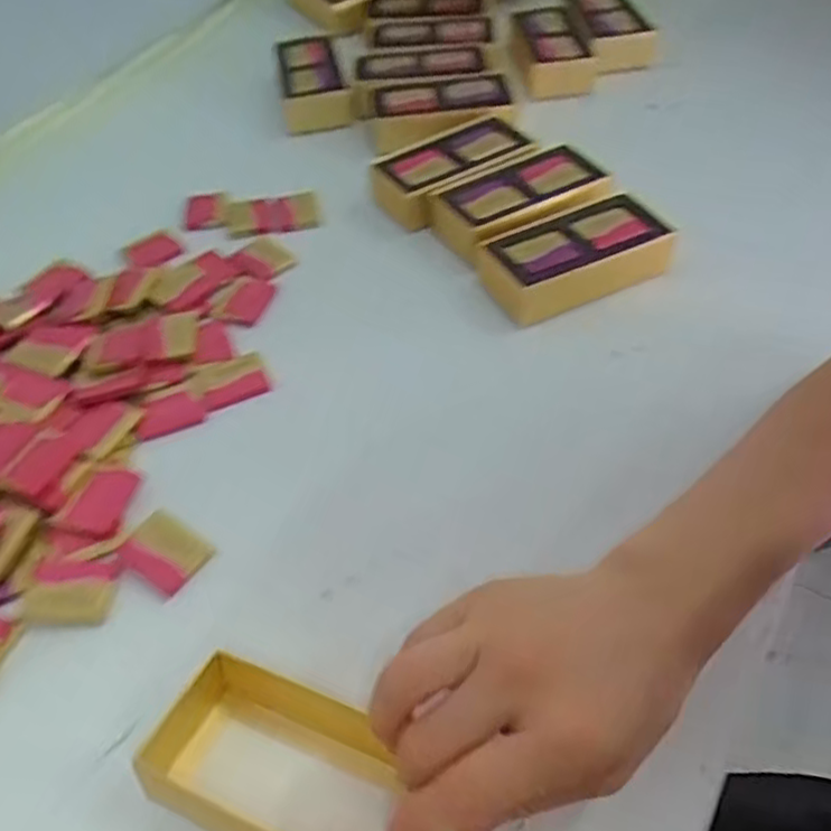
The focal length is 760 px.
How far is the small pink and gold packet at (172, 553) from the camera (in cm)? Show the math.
Edges: (133, 531), (193, 575)
Physical span ≈ 3.7 cm
Span in the image = √((193 - 133)² + (575 - 531)²) = 74 px
Distance = focal length · physical span / span in the image = 760 · 3.7 / 74 = 38.0 cm
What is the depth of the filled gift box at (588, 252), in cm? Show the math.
Edges: (487, 291), (665, 222)
Physical span ≈ 12.3 cm
Span in the image = √((665 - 487)² + (291 - 222)²) = 191 px
Distance = focal length · physical span / span in the image = 760 · 12.3 / 191 = 48.9 cm
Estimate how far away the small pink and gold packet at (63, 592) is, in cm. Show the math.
Edges: (24, 592), (116, 592)
Physical span ≈ 4.4 cm
Span in the image = 116 - 24 = 92 px
Distance = focal length · physical span / span in the image = 760 · 4.4 / 92 = 36.3 cm
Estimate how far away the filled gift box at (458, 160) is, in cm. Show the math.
Edges: (380, 208), (501, 118)
Physical span ≈ 11.1 cm
Span in the image = √((501 - 380)² + (208 - 118)²) = 151 px
Distance = focal length · physical span / span in the image = 760 · 11.1 / 151 = 55.9 cm
